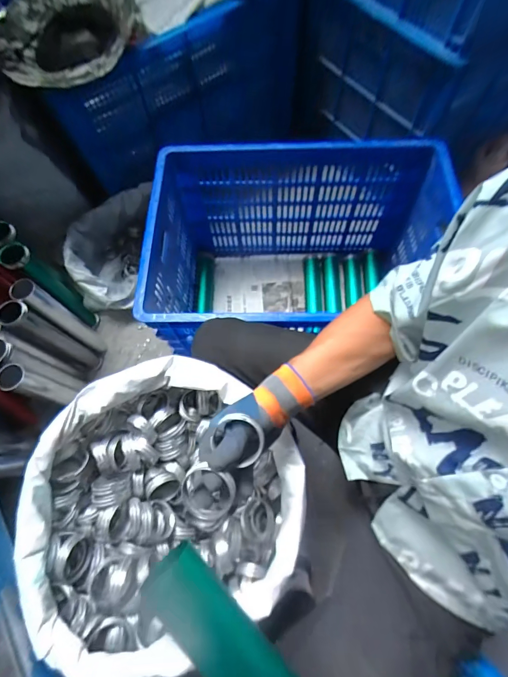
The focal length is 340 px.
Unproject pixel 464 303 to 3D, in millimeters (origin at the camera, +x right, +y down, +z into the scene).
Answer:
(184, -30, 295)

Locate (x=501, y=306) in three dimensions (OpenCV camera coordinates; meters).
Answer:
(0.184, -0.024, 0.251)

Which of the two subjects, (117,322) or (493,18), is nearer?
(493,18)

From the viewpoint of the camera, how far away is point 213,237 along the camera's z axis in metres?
1.034

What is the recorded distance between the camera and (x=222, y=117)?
1.085 metres

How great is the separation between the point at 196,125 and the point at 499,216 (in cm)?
106.6

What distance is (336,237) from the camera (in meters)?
1.014

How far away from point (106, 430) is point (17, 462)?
0.410 meters

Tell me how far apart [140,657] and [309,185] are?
36.18 inches

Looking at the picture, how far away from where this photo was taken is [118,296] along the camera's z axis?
3.299 ft

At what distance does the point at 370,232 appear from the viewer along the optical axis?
1.004 metres

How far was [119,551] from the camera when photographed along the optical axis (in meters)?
0.505

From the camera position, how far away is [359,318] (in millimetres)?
442

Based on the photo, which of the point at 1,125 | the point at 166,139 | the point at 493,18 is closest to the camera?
the point at 493,18

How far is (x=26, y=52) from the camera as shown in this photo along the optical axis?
2.571 feet

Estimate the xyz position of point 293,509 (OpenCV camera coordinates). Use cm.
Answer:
(5.3, 22.9, 45.3)

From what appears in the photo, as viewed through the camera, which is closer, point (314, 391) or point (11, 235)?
point (314, 391)

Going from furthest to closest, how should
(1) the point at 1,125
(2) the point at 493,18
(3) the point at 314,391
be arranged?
1. (1) the point at 1,125
2. (2) the point at 493,18
3. (3) the point at 314,391

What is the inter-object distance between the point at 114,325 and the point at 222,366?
0.677 meters

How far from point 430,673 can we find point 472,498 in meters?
0.268

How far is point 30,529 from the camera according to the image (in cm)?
44.1

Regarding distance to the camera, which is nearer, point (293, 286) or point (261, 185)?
point (261, 185)

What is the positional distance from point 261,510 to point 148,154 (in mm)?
1007
